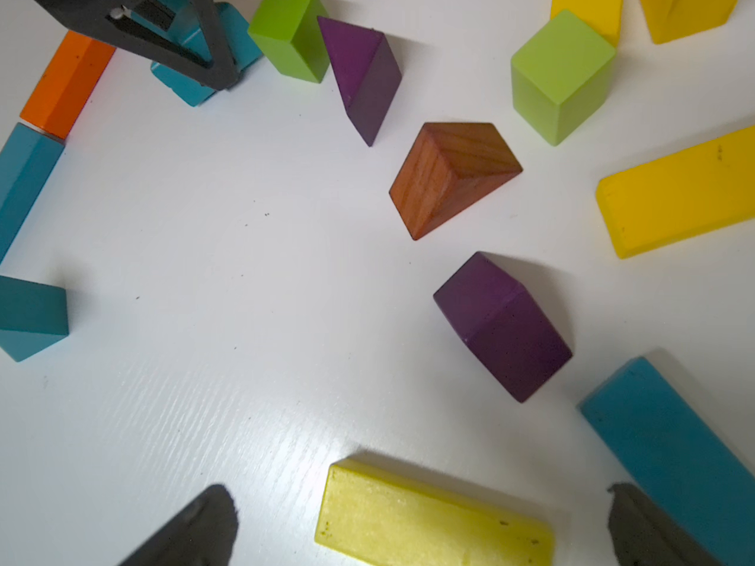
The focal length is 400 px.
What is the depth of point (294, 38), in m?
0.20
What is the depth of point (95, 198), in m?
0.25
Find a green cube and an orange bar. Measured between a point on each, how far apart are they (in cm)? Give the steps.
Green cube: pixel (561, 66), depth ≈ 15.9 cm
Orange bar: pixel (56, 104), depth ≈ 25.9 cm
Gap in the image plane ≈ 29.4 cm
Depth gap = 25.9 - 15.9 = 10.0 cm
Total distance = sqrt(gap in the image plane^2 + depth gap^2) = sqrt(29.4^2 + 10.0^2) = 31.1 cm
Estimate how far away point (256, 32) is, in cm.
20.7
